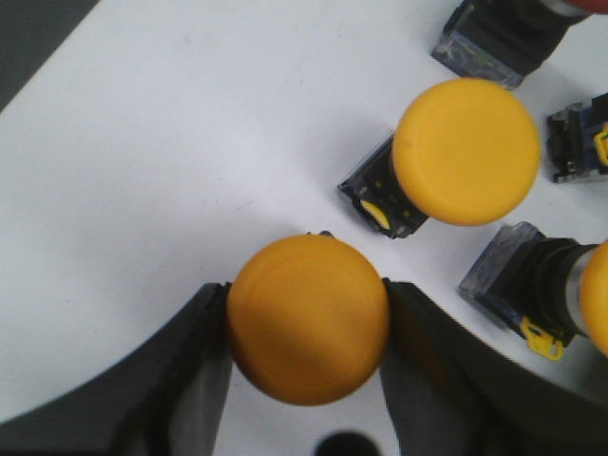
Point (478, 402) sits 7.1 cm from the camera.
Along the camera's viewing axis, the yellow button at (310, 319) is 10.7 cm out.
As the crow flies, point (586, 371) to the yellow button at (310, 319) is 15.7 cm.
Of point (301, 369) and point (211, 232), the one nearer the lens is point (301, 369).
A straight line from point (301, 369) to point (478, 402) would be 4.4 cm long.
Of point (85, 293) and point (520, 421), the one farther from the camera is point (85, 293).
